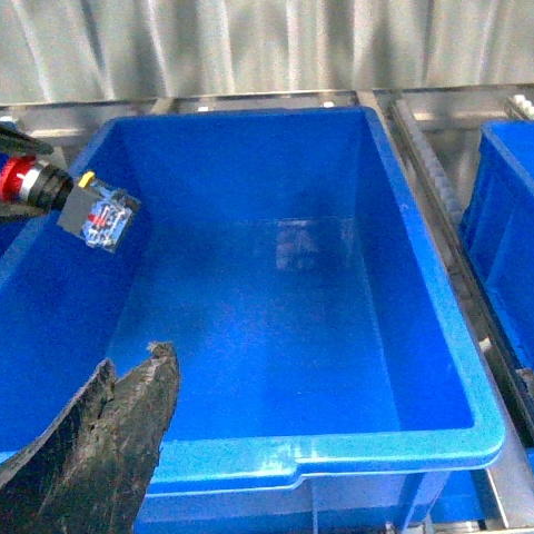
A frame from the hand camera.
Give me the range from the camera to the blue box located at 330,450. (Unit: centimeters) Return JSON.
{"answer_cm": 23.4}
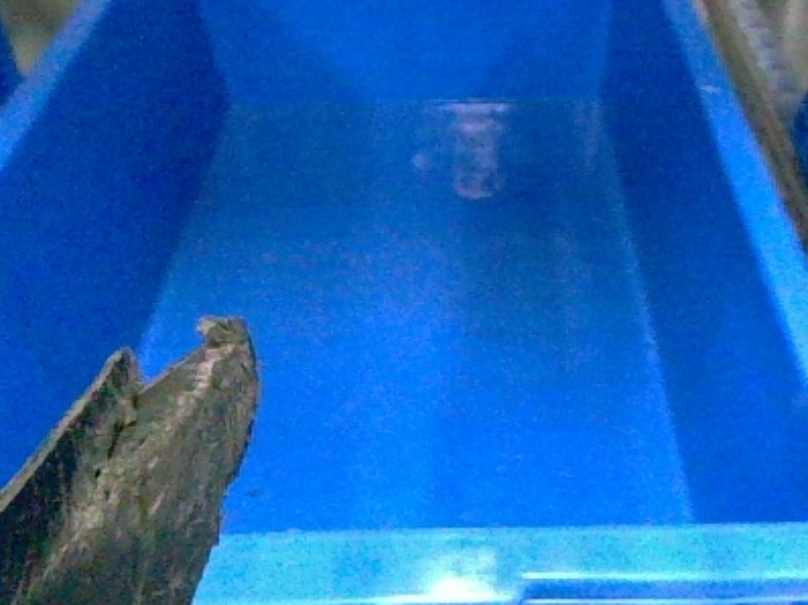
Give me the range from the camera to the box located at 532,573. (Unit: centimeters) Return JSON.
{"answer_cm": 22.2}
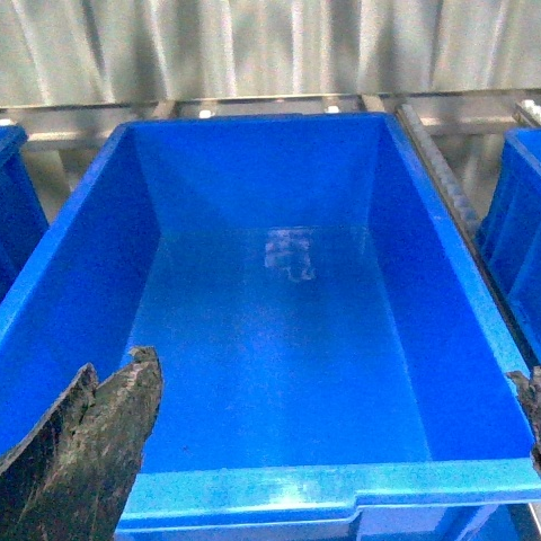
Give me the range from the camera to the empty box located at 315,488. (Unit: centimeters) Return JSON.
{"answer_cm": 22.1}
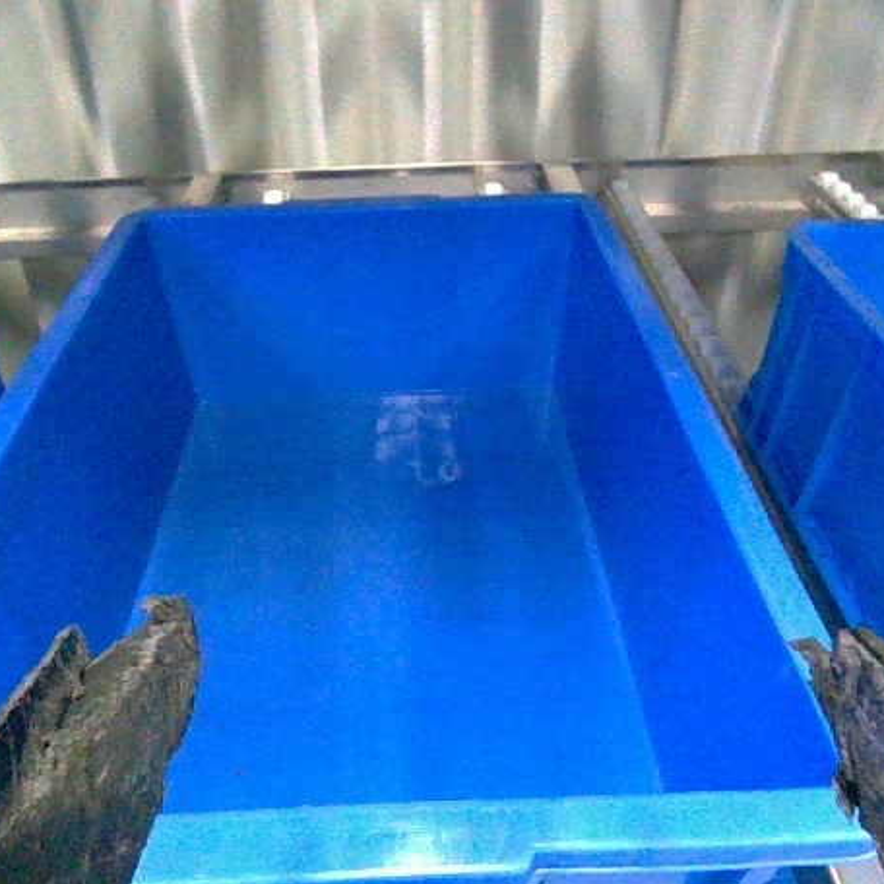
Give me the range from the camera to the big blue box located at 483,842. (Unit: centimeters) Return JSON.
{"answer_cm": 22.0}
